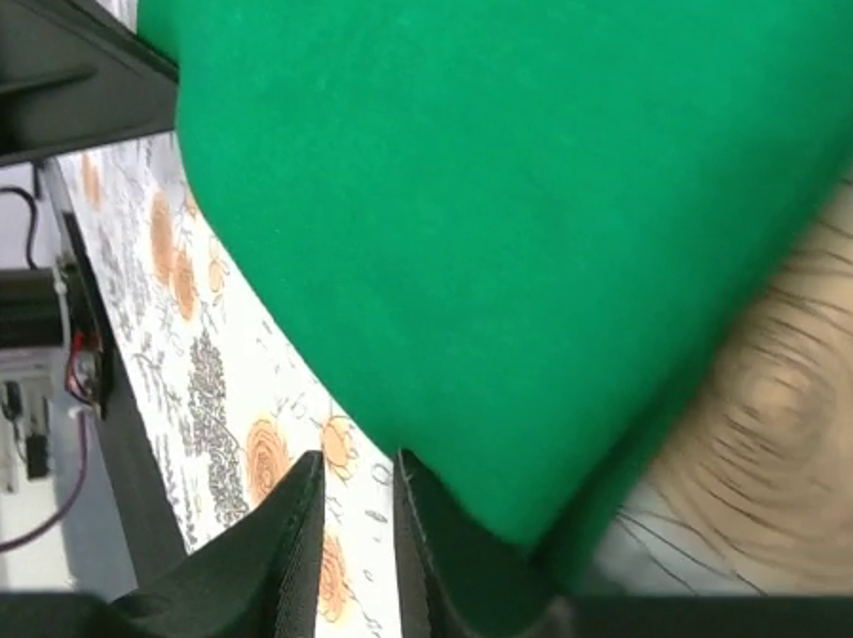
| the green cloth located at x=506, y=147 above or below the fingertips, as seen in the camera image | above |
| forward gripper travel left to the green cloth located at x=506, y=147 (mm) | 16 |
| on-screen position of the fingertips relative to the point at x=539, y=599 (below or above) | above |
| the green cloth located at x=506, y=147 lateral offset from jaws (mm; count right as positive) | +22 |
